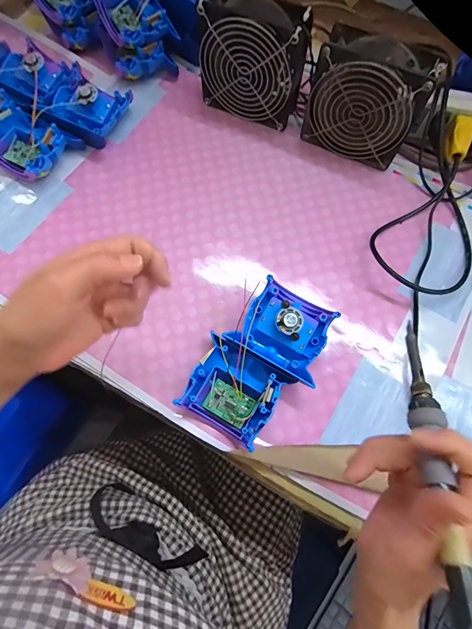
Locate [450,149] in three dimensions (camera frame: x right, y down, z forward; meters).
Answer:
(0.257, -0.197, 0.404)

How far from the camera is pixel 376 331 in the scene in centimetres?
36.7

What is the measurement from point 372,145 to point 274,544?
1.699 feet

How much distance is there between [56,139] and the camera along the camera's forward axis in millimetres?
395

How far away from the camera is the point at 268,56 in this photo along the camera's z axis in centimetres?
36.9

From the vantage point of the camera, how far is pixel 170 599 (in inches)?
9.06

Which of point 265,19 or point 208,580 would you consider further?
point 208,580

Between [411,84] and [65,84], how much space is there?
40.6cm

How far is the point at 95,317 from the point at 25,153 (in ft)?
0.94

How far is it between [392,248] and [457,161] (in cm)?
13.4

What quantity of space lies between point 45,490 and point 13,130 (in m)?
0.45

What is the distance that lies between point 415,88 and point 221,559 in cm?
56.8

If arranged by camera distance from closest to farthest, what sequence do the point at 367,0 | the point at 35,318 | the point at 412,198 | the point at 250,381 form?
1. the point at 35,318
2. the point at 250,381
3. the point at 412,198
4. the point at 367,0

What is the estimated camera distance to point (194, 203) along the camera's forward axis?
41.2 centimetres

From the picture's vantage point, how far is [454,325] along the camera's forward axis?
0.37m

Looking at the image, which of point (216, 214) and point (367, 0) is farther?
point (367, 0)

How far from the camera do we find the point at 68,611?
7.46 inches

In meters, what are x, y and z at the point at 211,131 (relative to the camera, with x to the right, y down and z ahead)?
(-0.033, -0.243, 0.448)

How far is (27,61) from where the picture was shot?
421 mm

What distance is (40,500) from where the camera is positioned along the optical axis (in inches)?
16.28

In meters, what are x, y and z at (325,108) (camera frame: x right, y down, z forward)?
(0.104, -0.238, 0.390)

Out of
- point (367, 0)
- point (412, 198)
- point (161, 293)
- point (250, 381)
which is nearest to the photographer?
point (250, 381)

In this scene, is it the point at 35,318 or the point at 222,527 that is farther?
the point at 222,527
